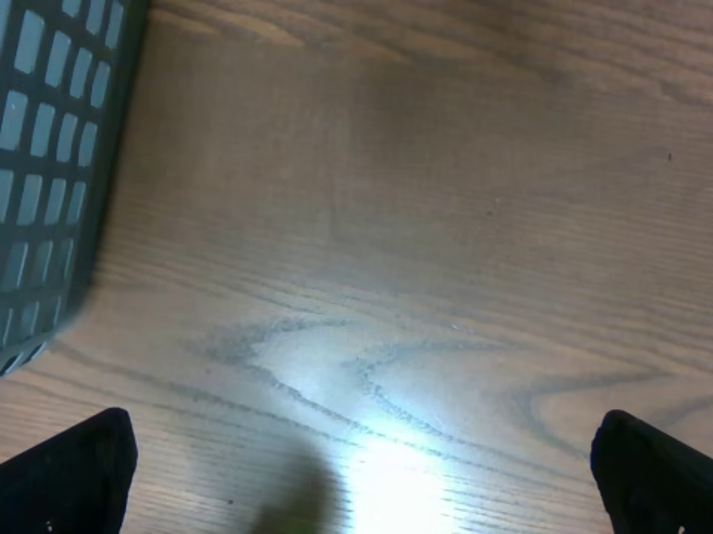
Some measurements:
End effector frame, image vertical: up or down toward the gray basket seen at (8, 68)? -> up
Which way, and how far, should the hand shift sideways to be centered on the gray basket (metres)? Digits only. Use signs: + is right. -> -0.154
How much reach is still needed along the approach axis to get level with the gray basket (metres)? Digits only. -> 0.156
